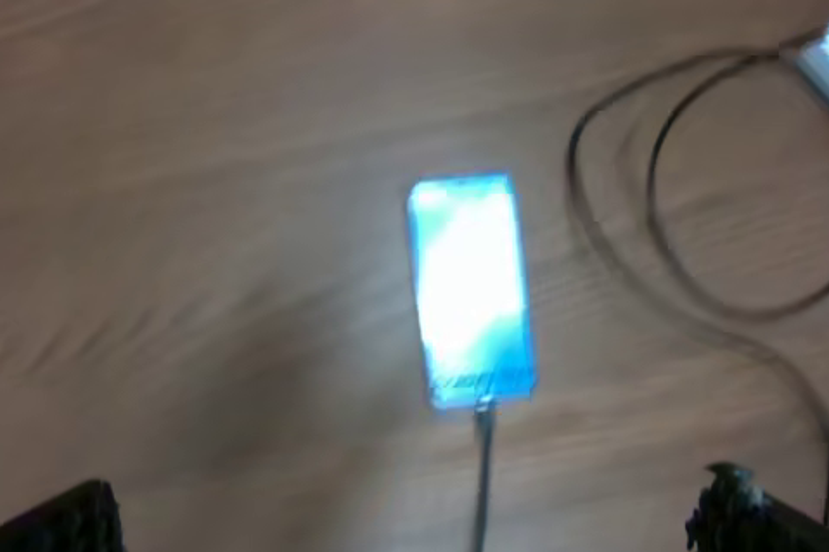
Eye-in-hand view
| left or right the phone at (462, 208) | right |
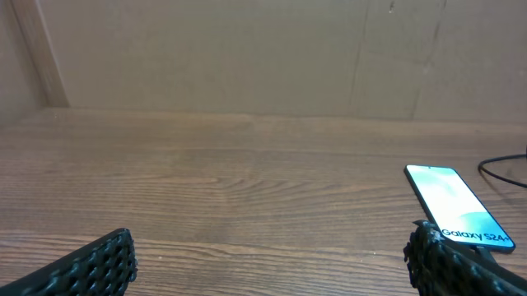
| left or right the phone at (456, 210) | right |
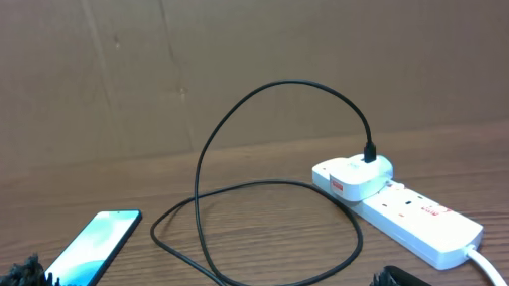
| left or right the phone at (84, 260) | left |
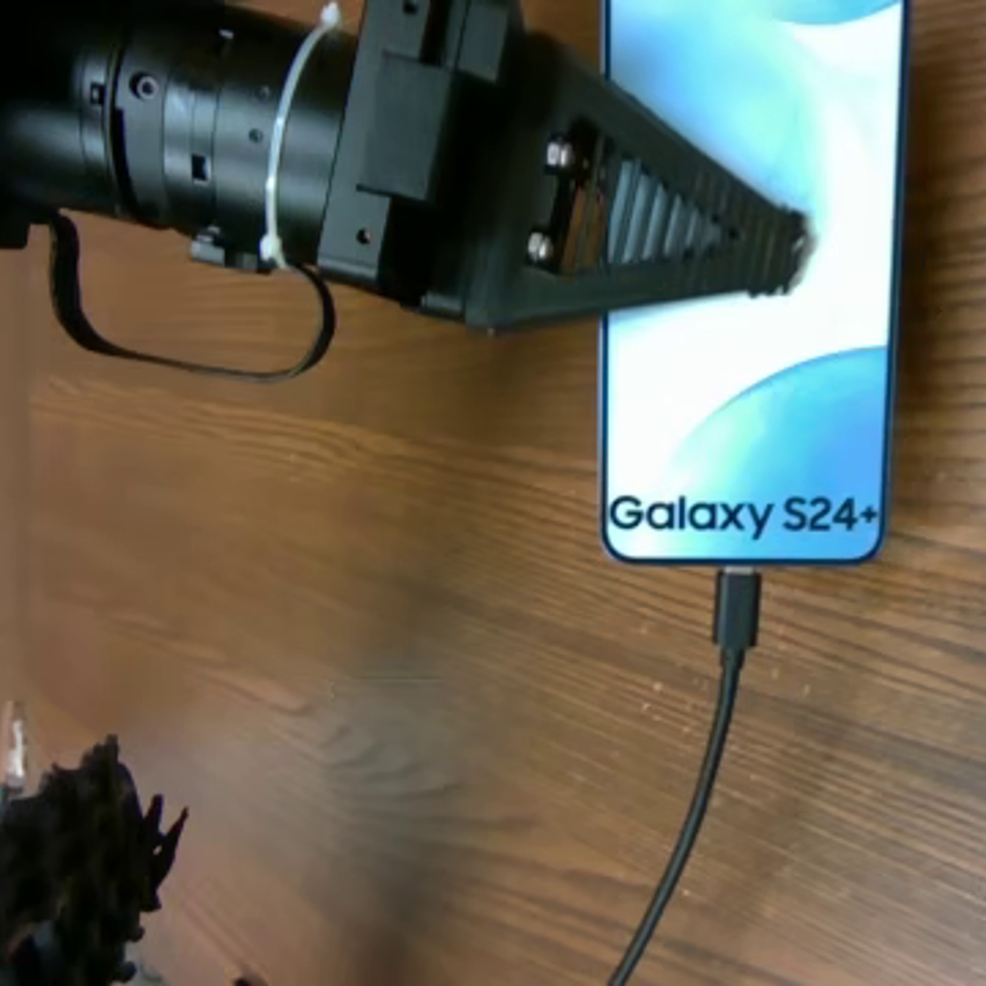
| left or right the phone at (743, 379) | right |
